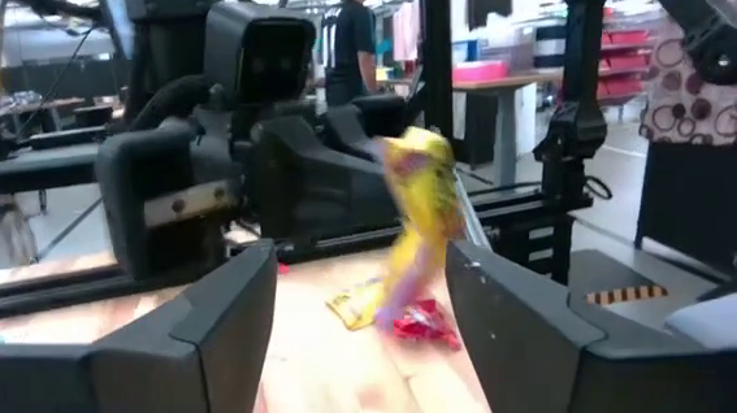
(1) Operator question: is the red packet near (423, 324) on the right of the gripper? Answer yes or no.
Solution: Yes.
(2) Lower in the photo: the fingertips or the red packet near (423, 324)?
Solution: The red packet near (423, 324).
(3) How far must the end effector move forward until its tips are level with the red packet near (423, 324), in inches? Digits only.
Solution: 9.8
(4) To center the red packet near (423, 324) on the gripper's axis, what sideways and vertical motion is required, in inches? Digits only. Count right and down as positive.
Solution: 3.4, 8.7
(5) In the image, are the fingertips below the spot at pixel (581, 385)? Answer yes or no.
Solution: No.
